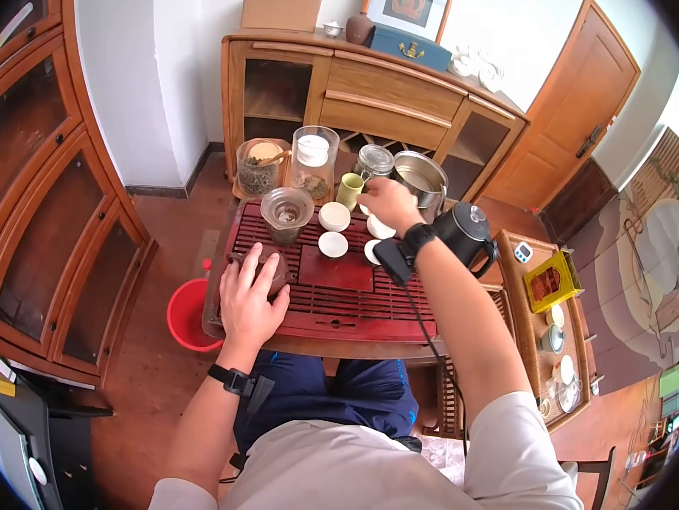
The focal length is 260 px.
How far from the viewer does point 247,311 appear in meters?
0.35

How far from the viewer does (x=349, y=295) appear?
0.47m

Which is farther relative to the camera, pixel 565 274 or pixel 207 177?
pixel 207 177

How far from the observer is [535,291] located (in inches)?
25.26

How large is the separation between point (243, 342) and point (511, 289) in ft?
2.38

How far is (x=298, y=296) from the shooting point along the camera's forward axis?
0.45 m

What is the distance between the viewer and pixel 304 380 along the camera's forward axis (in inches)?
20.69

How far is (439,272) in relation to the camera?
1.048 ft

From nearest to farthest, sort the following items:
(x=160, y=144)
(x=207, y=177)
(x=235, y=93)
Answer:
(x=235, y=93), (x=160, y=144), (x=207, y=177)

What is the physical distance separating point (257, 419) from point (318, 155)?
61.3cm

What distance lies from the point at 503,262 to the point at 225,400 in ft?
2.68

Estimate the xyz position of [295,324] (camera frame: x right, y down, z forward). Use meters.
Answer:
(-0.073, 0.117, 0.424)

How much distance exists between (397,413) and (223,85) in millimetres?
1201

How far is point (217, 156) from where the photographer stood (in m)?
1.44

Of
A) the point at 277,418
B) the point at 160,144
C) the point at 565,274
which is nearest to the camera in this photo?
the point at 277,418

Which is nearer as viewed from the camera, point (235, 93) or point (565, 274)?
point (565, 274)

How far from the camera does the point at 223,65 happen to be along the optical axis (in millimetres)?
723

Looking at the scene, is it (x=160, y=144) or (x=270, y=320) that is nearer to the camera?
(x=270, y=320)

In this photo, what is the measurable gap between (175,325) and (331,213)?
565 millimetres

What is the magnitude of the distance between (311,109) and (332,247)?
74.3 cm

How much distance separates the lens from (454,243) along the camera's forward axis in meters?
0.53

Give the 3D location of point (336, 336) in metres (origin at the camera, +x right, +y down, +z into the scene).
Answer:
(-0.004, 0.137, 0.427)

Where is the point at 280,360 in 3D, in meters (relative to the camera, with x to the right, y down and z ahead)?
(-0.130, 0.235, 0.540)
